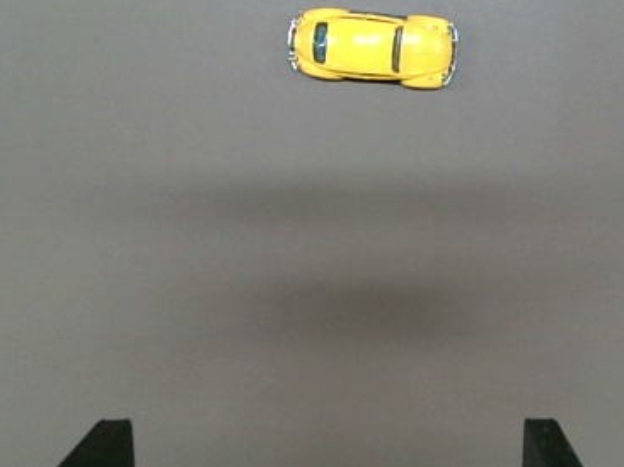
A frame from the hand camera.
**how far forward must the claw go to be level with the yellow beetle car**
Still 275 millimetres.

